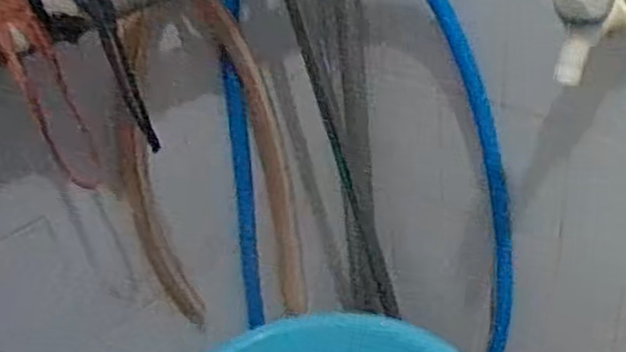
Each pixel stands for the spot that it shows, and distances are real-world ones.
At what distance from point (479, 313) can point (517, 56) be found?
382 millimetres

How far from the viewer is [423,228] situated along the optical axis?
87.7 centimetres

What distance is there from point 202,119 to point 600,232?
1.349ft

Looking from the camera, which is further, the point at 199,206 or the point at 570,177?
the point at 199,206

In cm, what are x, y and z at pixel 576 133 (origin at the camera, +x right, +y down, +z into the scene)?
(24.7, -4.1, 66.7)

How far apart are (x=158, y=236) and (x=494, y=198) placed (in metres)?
0.351

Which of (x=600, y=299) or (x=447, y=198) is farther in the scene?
(x=447, y=198)

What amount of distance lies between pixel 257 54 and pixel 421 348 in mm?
342

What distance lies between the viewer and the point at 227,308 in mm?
861

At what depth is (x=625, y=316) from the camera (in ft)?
2.432

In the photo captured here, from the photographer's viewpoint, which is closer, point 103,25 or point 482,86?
point 103,25

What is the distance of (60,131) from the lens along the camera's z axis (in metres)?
0.546

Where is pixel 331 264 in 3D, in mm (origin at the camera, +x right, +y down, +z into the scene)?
(23, 107, 881)

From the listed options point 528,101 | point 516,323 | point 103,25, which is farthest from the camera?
point 516,323

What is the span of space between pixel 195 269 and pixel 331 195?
0.177m

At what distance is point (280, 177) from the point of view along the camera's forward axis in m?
0.806

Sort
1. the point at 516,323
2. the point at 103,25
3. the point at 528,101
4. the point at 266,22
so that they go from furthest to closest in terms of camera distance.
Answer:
the point at 516,323, the point at 266,22, the point at 528,101, the point at 103,25

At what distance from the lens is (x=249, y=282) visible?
854 millimetres

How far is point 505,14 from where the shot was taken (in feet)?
2.184

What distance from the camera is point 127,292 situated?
0.750 m

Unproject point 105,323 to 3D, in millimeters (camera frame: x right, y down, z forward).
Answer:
(-205, 148, 747)

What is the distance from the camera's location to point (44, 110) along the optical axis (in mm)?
526

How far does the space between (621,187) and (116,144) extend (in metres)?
0.458
